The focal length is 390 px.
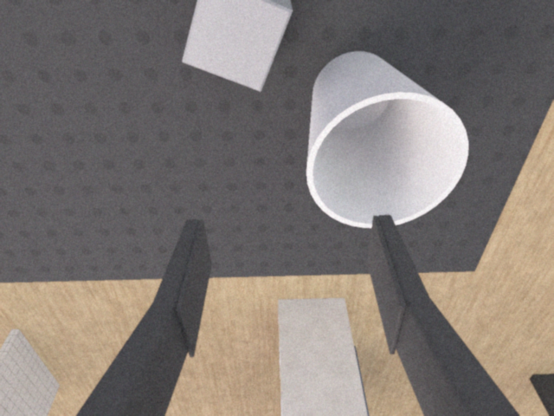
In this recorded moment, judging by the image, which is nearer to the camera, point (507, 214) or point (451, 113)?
point (451, 113)

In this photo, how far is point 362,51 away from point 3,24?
23.3 cm

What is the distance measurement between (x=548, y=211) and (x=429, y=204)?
168.2 cm

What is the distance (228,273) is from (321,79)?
0.738ft

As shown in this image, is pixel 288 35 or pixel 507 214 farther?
pixel 507 214

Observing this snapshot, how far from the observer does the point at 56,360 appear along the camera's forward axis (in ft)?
7.162

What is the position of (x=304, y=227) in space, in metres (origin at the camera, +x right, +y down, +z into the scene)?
(0.025, 0.018, 0.368)

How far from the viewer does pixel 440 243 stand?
38.6 cm

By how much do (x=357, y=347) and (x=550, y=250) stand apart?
1053mm

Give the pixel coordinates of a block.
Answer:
(237, 38)

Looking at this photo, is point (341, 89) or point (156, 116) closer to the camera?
point (341, 89)

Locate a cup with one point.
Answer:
[380, 143]

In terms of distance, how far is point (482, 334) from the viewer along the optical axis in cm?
211.9

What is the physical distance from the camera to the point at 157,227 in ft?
1.191

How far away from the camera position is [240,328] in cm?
203.4

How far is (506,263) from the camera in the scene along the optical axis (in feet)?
5.795

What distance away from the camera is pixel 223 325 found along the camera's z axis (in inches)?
79.20

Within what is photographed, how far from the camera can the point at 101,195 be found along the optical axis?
1.110 feet

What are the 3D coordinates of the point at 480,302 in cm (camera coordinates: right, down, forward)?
(100.6, 46.4, 194.1)
